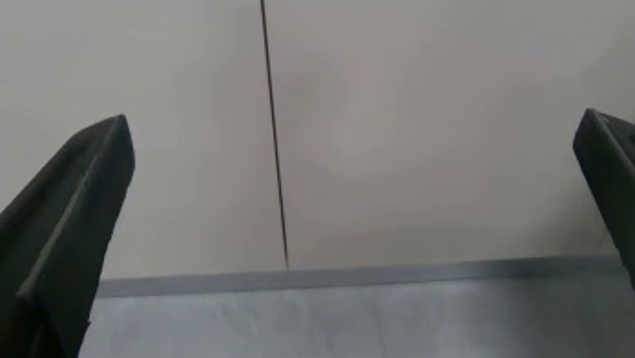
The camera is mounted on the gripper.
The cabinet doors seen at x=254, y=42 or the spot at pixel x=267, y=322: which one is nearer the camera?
the cabinet doors seen at x=254, y=42
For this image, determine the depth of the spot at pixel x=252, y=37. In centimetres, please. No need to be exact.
53 centimetres
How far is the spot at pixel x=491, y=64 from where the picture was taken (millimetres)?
563 millimetres
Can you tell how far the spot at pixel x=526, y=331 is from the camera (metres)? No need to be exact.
0.82 metres
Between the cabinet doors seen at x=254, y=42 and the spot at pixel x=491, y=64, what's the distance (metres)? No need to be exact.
0.22 metres
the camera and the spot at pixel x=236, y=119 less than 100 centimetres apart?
yes
